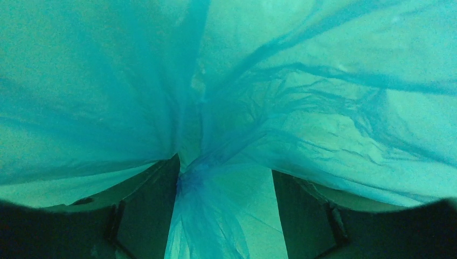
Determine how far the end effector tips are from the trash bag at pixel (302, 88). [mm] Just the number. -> 63
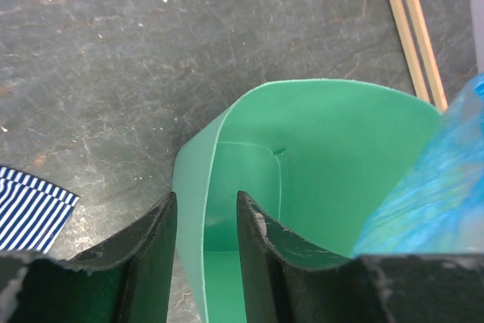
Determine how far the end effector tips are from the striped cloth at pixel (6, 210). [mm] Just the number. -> 335
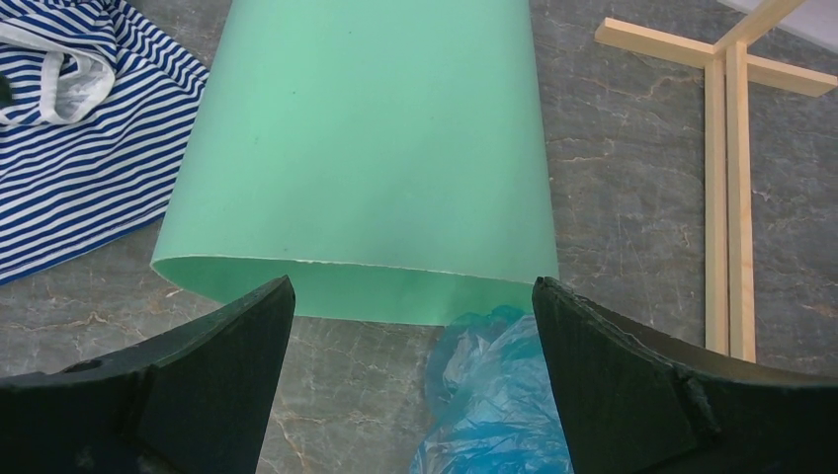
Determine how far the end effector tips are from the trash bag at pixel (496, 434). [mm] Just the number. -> 151
